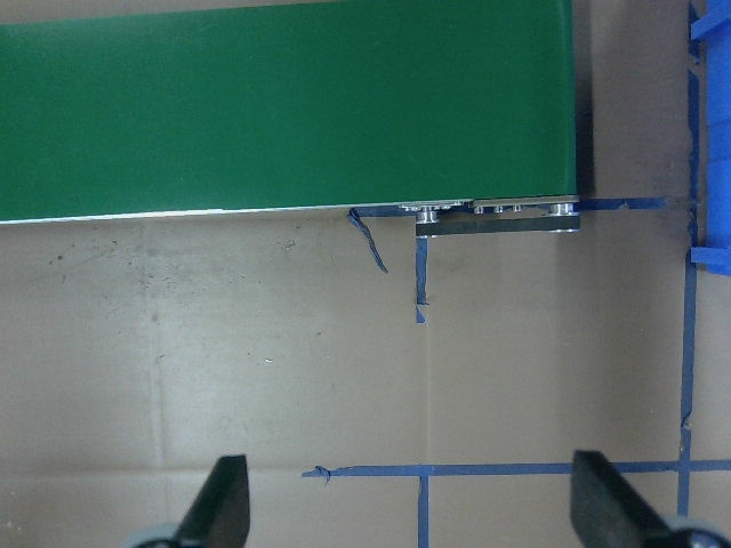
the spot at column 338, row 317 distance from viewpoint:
0.481 meters
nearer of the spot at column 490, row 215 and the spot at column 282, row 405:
the spot at column 490, row 215
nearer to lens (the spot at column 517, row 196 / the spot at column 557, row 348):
the spot at column 517, row 196
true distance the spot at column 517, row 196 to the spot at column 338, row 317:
0.189 meters
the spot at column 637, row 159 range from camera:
0.462 meters
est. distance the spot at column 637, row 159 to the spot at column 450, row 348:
0.233 meters
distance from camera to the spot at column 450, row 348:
0.481 meters
